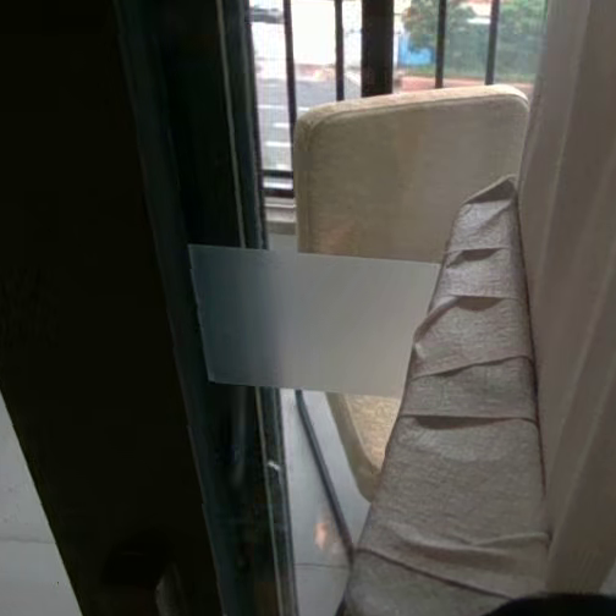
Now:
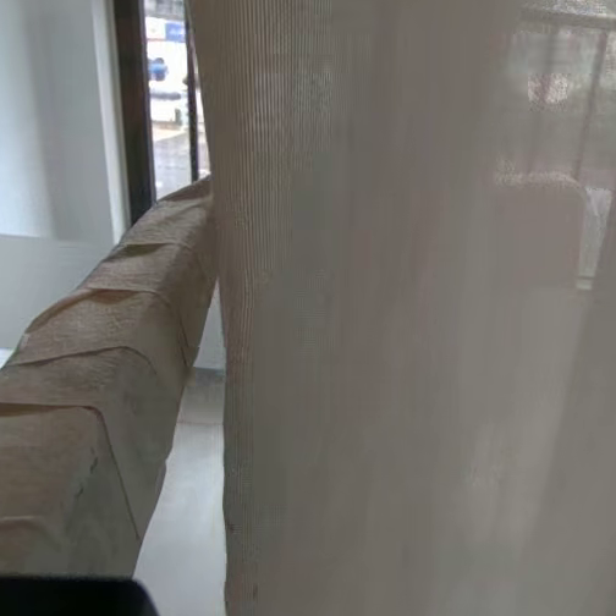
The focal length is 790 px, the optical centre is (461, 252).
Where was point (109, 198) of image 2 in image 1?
hidden
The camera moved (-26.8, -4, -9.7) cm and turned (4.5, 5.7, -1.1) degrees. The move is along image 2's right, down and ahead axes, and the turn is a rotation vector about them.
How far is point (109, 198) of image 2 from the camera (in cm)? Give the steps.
In image 1: hidden, so can't triangulate
Depth ~ 189.8 cm
